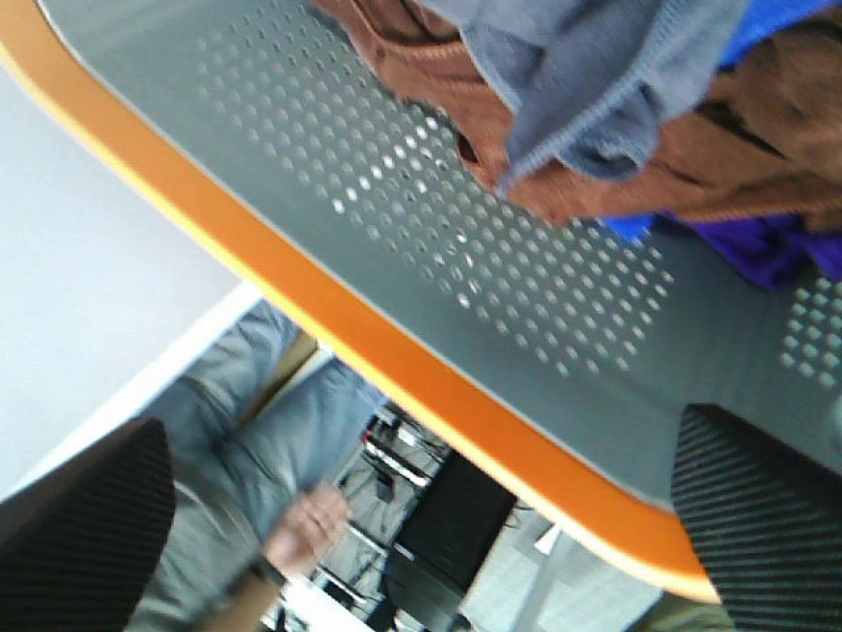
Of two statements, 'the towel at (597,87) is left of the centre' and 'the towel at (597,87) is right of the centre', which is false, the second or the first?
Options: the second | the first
the first
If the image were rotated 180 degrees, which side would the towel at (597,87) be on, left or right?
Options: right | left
left
